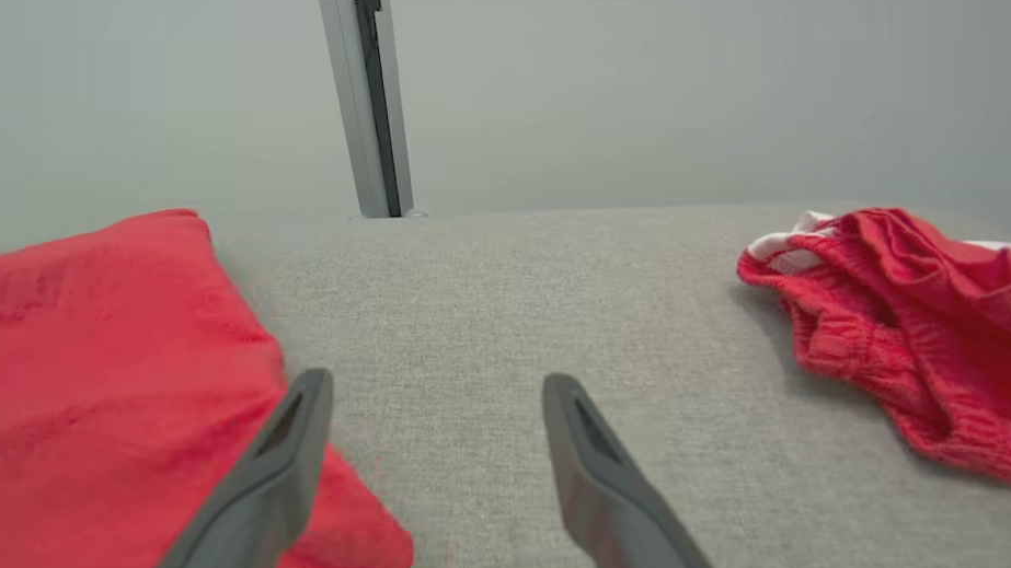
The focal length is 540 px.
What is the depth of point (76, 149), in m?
0.675
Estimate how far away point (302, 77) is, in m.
0.608
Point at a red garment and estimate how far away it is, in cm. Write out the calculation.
Position in the image: (988, 340)
Edges: (917, 450), (982, 247)
Size in pixels = sqrt((982 - 917)^2 + (450 - 247)^2) = 213 px
Physical size ≈ 7.1 cm
Depth = focal length * physical size / size in pixels = 540 * 7.1 / 213 = 18.0 cm
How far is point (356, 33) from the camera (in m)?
0.588
